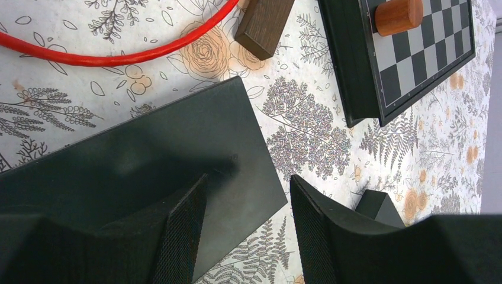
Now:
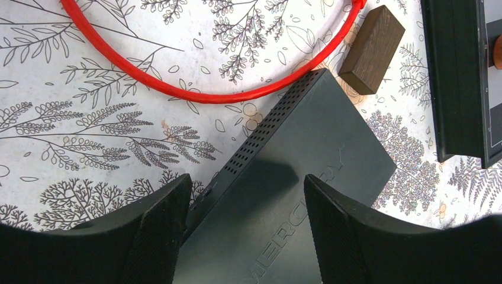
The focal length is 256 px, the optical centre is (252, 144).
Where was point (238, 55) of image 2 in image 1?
[113, 11]
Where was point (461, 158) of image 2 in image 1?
[368, 124]
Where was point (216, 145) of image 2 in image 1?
[95, 110]
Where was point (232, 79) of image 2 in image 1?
[107, 37]
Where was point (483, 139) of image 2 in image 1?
[377, 99]
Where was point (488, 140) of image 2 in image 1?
[382, 100]
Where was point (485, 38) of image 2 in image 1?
[365, 6]
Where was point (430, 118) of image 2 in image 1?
[335, 85]
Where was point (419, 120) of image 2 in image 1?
[324, 87]
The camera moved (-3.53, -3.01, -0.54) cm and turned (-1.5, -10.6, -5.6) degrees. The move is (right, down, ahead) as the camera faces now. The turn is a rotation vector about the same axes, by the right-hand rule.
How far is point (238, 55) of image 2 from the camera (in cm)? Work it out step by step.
Same point in image 1: (113, 11)
Lens distortion: small
Without the rotation = (113, 11) rotated by (1.5, 10.6, 5.6) degrees = (180, 2)
Parallax in x = 180 - 238 = -58 px
Pixels from centre = 180 - 252 = -72 px
Depth = (focal length × move right - pixels from centre × move ahead) / parallax = (256 × (-3.53) - (-72) × (-0.54)) / (-58) = (-903.68 - 38.88) / (-58) = -942.56 / (-58) = 16.3 cm
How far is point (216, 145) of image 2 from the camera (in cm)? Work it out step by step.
Same point in image 1: (95, 110)
Lens distortion: small
Without the rotation = (95, 110) rotated by (1.5, 10.6, 5.6) degrees = (157, 95)
Parallax in x = 157 - 216 = -59 px
Pixels from centre = 157 - 252 = -95 px
Depth = (focal length × move right - pixels from centre × move ahead) / parallax = (256 × (-3.53) - (-95) × (-0.54)) / (-59) = (-903.68 - 51.3) / (-59) = -954.98 / (-59) = 16.2 cm
